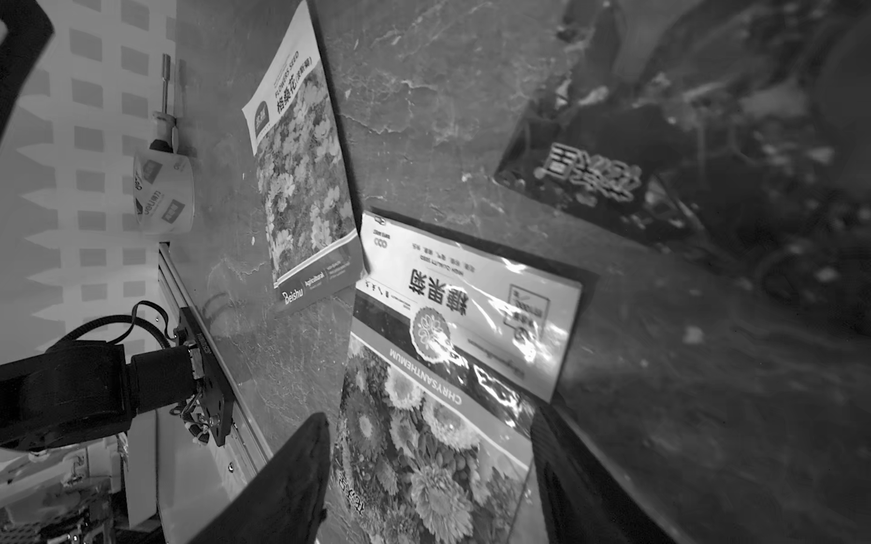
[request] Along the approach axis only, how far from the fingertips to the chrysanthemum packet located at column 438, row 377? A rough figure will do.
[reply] The chrysanthemum packet located at column 438, row 377 lies ahead of the gripper tips, along the gripper axis, by 41 millimeters.
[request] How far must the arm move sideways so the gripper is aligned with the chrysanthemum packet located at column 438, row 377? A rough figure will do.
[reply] The side offset from the fingertips to the chrysanthemum packet located at column 438, row 377 works out to 4 millimeters to the right.
